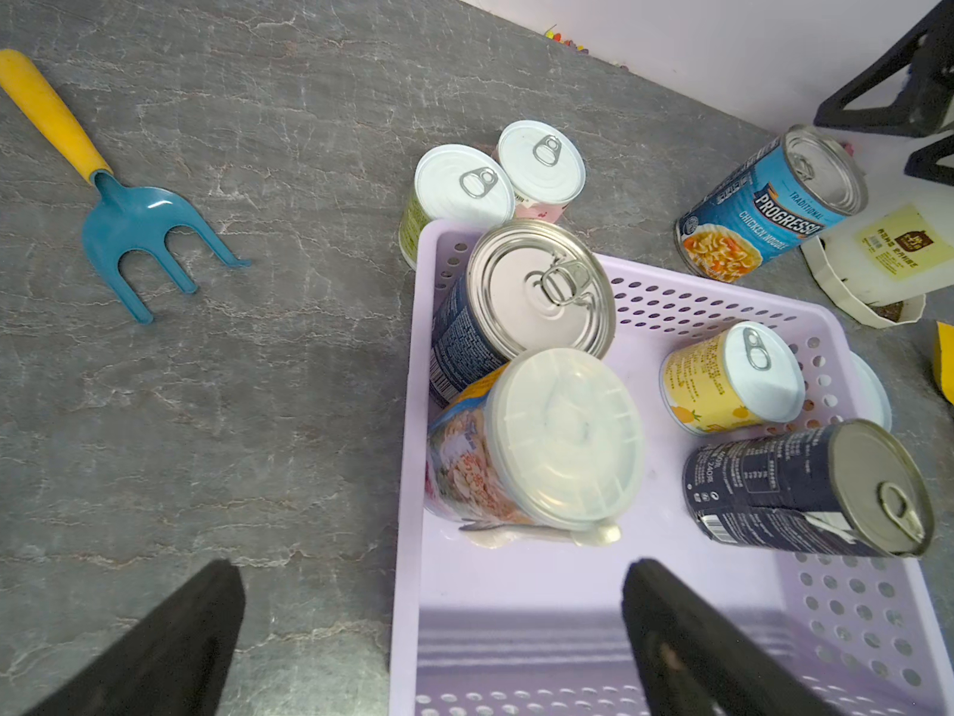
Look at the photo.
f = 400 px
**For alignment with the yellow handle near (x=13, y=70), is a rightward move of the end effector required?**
no

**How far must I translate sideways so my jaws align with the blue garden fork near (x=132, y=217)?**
left: 19.7 cm

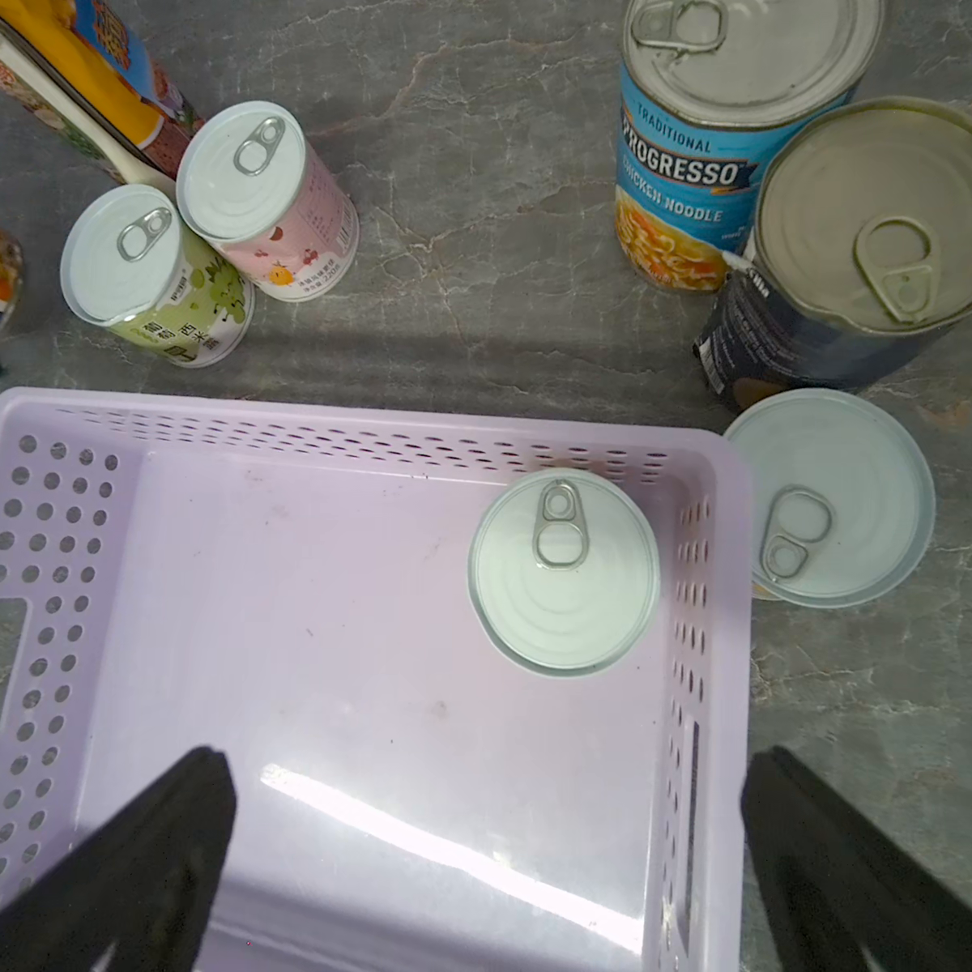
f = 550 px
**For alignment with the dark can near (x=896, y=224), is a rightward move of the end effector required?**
yes

